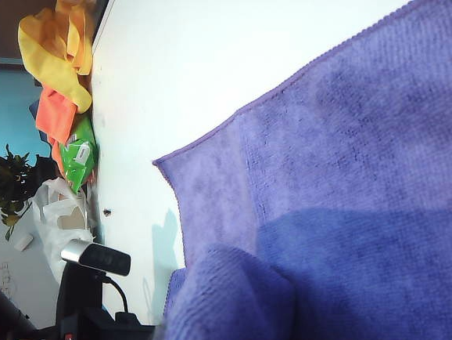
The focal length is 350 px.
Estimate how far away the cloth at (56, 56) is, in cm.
69.0
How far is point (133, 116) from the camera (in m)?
0.493
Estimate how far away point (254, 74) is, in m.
0.227
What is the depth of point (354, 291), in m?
0.165
